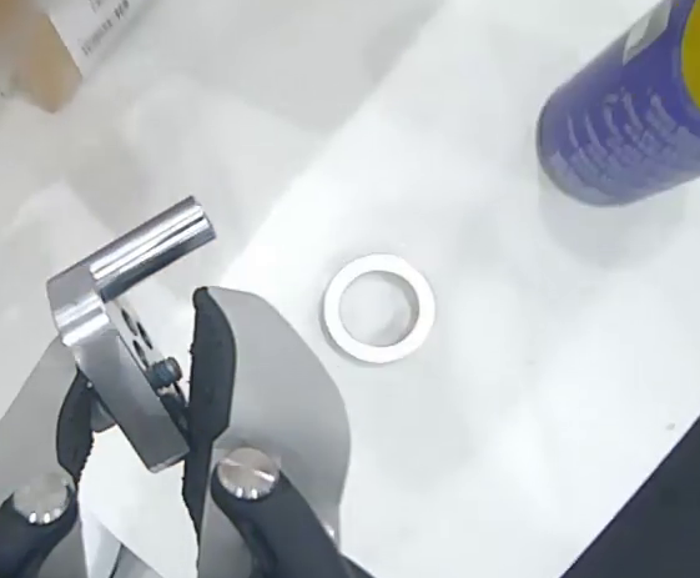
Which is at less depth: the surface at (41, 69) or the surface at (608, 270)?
the surface at (41, 69)
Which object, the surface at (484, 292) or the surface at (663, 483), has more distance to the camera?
the surface at (663, 483)
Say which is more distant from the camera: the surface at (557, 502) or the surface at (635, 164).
the surface at (557, 502)
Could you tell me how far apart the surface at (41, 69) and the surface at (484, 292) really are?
232 millimetres
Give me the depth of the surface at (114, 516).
276 millimetres
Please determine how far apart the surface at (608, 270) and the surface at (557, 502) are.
111 millimetres
